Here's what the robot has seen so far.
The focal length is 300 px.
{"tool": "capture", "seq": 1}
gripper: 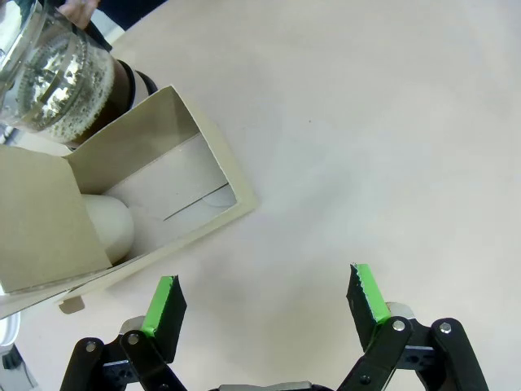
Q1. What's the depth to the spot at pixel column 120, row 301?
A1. 25 cm.

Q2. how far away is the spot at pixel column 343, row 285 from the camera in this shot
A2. 23 cm.

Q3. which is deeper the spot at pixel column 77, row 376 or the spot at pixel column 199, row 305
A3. The spot at pixel column 199, row 305.

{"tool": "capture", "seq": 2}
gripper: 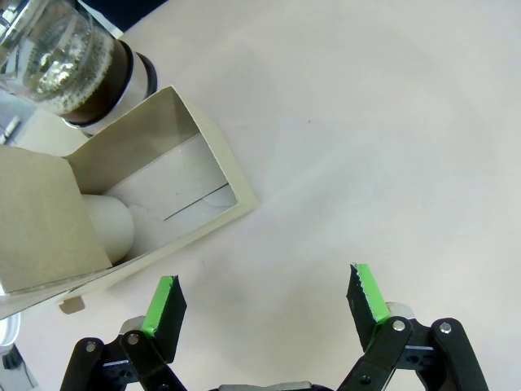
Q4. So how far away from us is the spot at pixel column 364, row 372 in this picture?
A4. 7 cm.

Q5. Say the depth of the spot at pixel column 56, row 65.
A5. 15 cm.

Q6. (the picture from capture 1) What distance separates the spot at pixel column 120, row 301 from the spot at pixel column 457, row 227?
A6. 32 cm.

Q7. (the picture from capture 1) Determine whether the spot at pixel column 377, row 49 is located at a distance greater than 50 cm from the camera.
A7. No.

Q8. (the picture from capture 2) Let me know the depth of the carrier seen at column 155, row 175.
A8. 26 cm.

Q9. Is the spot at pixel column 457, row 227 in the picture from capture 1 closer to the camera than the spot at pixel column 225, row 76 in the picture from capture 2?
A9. Yes.

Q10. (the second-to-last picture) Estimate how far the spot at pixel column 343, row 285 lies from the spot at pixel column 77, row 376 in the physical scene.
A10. 20 cm.

